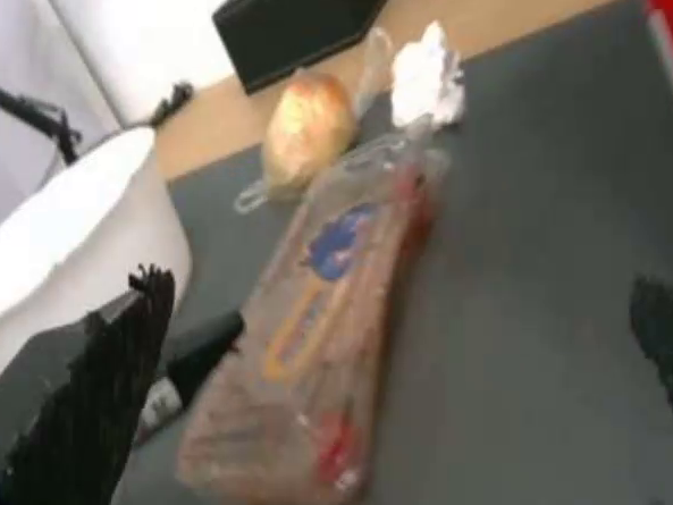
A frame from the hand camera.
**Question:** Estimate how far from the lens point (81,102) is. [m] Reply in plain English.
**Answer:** Point (81,102) is at a depth of 1.114 m.

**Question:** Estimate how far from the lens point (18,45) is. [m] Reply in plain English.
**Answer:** Point (18,45) is at a depth of 1.087 m.

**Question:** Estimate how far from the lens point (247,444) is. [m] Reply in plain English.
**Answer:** Point (247,444) is at a depth of 0.278 m.

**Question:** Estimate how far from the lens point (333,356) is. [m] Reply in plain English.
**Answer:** Point (333,356) is at a depth of 0.285 m.

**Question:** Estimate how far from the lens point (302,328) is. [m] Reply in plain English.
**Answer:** Point (302,328) is at a depth of 0.310 m.

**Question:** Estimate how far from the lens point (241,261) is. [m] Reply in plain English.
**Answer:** Point (241,261) is at a depth of 0.468 m.

